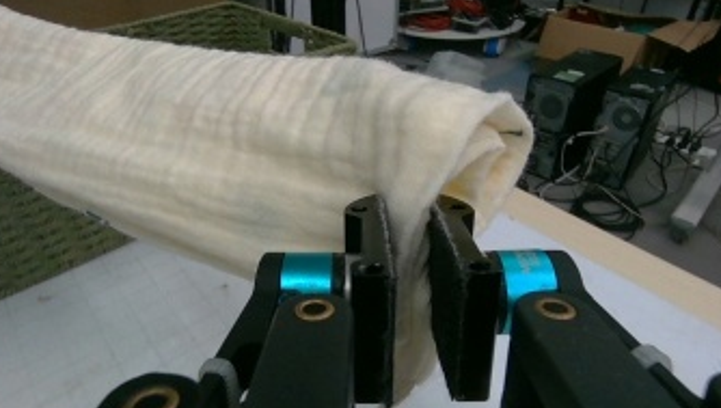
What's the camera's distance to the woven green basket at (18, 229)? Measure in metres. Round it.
Approx. 0.34 metres.

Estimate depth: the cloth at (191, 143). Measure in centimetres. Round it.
Approx. 16 centimetres.

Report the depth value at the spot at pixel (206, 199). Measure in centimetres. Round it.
Approx. 16 centimetres.

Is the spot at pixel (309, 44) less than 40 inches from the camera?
Yes.

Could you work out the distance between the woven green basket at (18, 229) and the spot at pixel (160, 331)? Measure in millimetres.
Approx. 132 millimetres.

